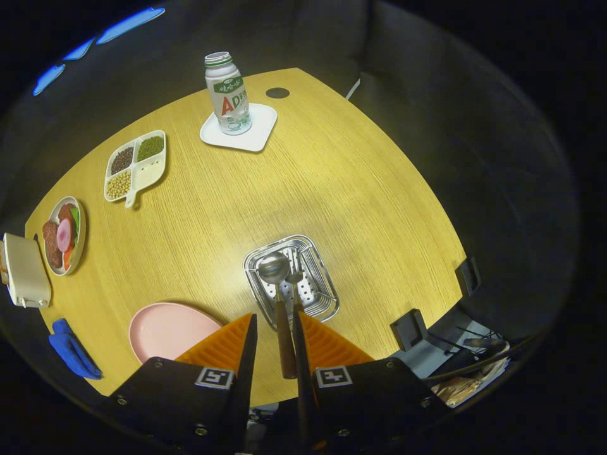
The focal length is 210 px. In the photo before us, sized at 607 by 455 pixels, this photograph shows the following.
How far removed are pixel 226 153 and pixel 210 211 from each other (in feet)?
0.440

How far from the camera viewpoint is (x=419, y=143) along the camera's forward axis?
554mm

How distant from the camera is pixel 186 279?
260mm

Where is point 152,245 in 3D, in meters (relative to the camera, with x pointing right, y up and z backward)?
(-0.240, -0.031, -0.268)

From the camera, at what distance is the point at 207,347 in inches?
3.24

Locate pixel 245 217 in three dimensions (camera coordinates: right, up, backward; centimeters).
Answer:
(-8.7, 1.9, -30.3)

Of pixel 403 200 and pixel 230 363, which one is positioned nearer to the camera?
pixel 230 363

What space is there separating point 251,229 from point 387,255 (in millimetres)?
215

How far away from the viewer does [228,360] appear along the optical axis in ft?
0.245

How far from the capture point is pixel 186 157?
0.329 m

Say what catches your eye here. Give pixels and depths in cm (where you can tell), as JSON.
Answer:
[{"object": "white divided tray", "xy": [141, 180], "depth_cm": 29.2}, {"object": "bottle", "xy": [227, 93], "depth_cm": 24.5}, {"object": "bench", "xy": [349, 183], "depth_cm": 34.3}, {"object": "spoon", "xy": [277, 297]}, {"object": "cream toaster", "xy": [24, 271]}, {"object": "holder", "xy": [312, 253], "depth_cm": 28.7}]

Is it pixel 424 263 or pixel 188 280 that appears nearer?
pixel 188 280

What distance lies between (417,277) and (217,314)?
0.320 meters

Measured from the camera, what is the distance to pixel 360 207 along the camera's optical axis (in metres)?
0.330

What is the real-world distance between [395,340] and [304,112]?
1.757 ft

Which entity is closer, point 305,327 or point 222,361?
point 222,361

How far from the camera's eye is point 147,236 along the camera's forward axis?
10.69 inches

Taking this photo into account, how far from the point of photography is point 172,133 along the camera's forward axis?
0.347 m
